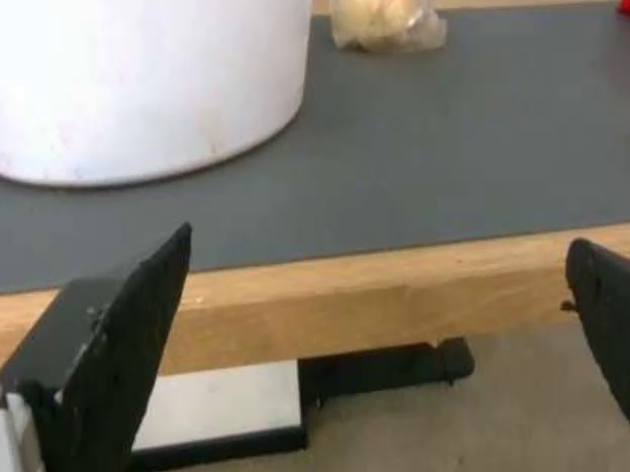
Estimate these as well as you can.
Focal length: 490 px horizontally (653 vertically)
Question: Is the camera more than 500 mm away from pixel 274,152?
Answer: No.

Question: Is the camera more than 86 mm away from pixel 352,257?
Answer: Yes.

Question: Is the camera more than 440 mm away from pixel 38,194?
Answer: No.

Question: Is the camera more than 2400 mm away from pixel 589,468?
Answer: No.

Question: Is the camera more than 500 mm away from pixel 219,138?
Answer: No.

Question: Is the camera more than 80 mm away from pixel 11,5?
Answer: Yes.

